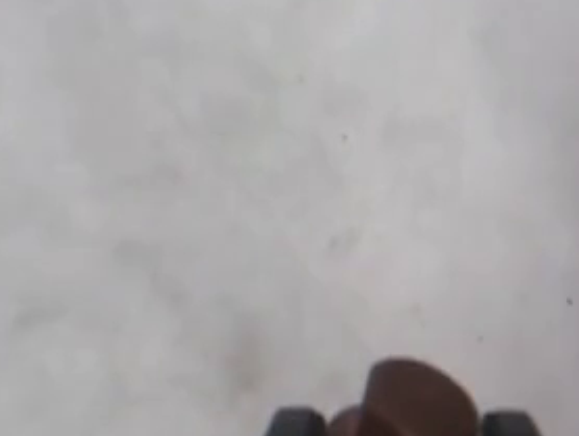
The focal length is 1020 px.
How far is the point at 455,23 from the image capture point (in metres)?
0.22

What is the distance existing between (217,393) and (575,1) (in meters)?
0.12

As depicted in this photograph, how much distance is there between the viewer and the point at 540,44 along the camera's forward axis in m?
0.21

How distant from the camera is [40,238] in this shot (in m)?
0.24

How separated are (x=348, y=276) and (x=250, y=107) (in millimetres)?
43

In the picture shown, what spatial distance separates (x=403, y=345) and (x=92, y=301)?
7.0 centimetres

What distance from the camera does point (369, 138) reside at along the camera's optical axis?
0.732 feet

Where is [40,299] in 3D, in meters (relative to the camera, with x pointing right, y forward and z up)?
(-0.055, 0.242, -0.018)

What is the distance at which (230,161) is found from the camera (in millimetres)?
230

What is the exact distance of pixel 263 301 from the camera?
0.771 feet

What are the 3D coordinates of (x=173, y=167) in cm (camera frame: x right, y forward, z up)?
(-2.5, 23.3, 1.1)

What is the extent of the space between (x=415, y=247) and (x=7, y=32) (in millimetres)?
100

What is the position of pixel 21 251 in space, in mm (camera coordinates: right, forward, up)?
(-59, 241, -7)

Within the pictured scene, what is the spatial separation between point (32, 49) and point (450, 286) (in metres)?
0.10

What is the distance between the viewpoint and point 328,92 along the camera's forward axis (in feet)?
0.74

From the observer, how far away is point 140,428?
247 millimetres

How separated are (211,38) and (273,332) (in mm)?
66

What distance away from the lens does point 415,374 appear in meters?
0.11
